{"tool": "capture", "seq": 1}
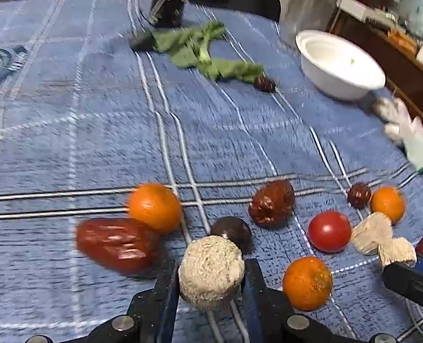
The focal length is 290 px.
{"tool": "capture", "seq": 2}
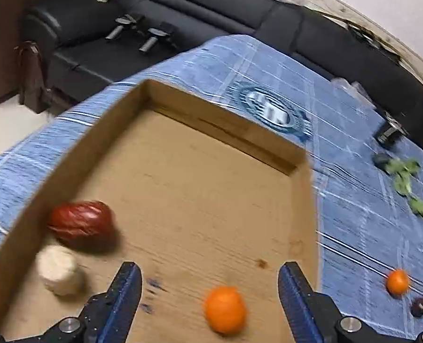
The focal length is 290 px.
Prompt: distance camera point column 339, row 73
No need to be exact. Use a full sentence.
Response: Along the camera's viewing axis, point column 339, row 73 is 48 inches out.

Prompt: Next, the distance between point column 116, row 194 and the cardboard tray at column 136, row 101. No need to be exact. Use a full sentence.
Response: Point column 116, row 194 and the cardboard tray at column 136, row 101 are 4 inches apart.

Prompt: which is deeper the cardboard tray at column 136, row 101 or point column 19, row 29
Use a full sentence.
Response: Between the cardboard tray at column 136, row 101 and point column 19, row 29, the greater distance from the camera belongs to point column 19, row 29.

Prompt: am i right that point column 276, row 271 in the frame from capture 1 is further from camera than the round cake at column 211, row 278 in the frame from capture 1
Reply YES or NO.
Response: YES

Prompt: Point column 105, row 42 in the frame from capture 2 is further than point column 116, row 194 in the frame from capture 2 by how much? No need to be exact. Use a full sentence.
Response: The depth of point column 105, row 42 in the frame from capture 2 minus the depth of point column 116, row 194 in the frame from capture 2 comes out to 37 inches.

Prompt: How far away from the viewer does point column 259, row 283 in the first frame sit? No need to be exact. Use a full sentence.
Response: The distance between the camera and point column 259, row 283 in the first frame comes out to 4 inches.

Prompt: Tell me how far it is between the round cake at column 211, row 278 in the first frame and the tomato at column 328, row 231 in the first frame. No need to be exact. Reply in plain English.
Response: Straight-line distance, the round cake at column 211, row 278 in the first frame to the tomato at column 328, row 231 in the first frame: 4 inches.

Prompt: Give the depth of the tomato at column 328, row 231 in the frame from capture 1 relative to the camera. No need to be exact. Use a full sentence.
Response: The tomato at column 328, row 231 in the frame from capture 1 appears at a camera distance of 7 inches.

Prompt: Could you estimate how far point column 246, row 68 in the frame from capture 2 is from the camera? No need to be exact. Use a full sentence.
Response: The distance between the camera and point column 246, row 68 in the frame from capture 2 comes out to 21 inches.

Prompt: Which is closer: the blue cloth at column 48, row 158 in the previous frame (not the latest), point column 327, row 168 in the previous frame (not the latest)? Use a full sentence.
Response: In the depth comparison of the blue cloth at column 48, row 158 in the previous frame (not the latest) and point column 327, row 168 in the previous frame (not the latest), the closer one is the blue cloth at column 48, row 158 in the previous frame (not the latest).

